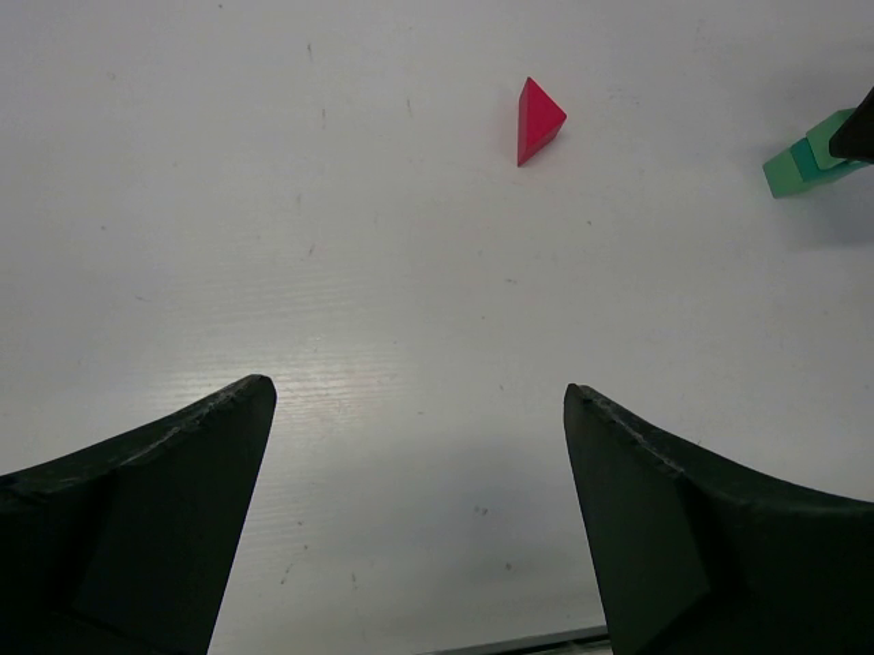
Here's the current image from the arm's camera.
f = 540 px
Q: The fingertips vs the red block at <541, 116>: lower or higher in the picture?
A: Lower
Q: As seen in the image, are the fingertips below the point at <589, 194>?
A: Yes
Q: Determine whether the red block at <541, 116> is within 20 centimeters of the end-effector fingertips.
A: No
